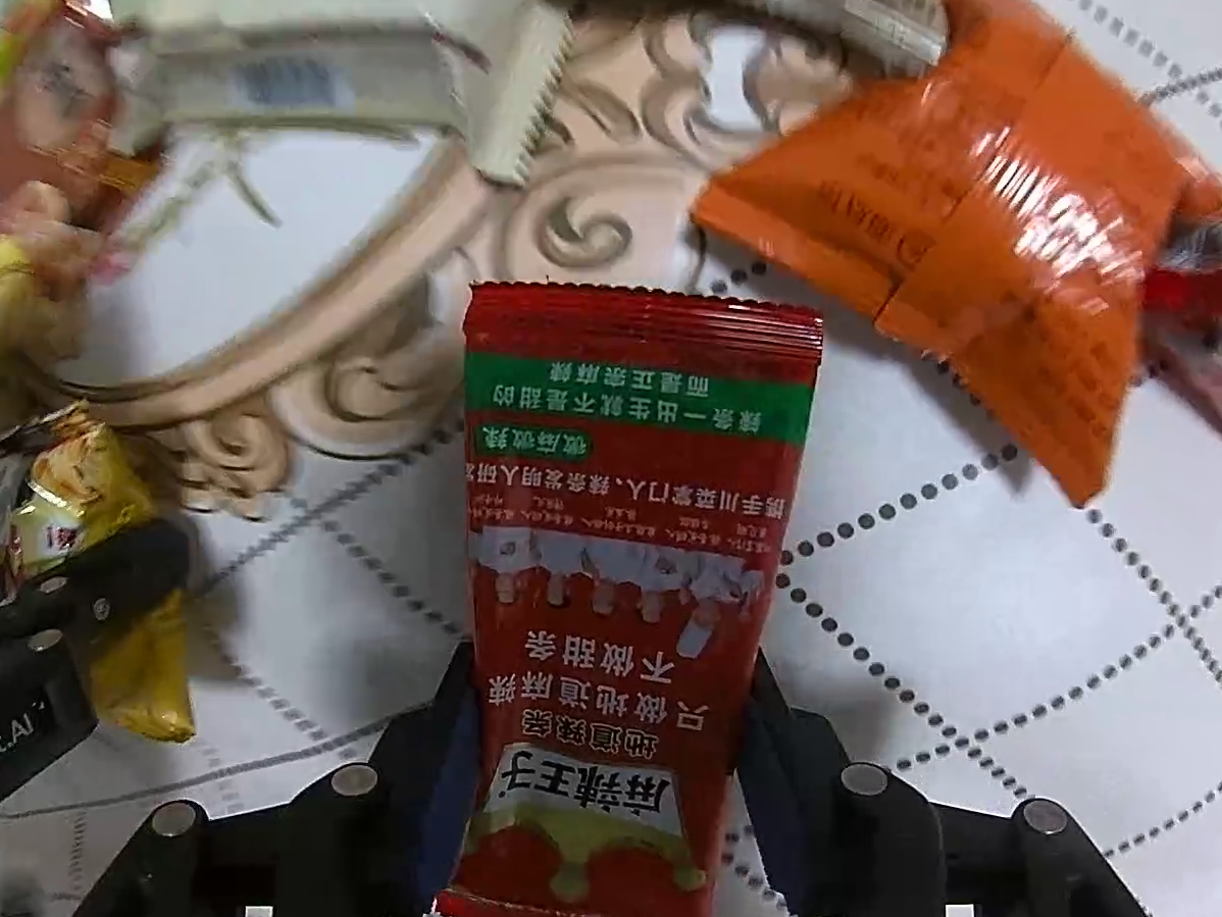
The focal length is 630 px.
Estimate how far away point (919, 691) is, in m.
0.123
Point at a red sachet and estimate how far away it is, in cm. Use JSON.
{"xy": [622, 612], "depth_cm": 8.8}
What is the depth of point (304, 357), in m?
0.136
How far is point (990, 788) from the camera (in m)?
0.122
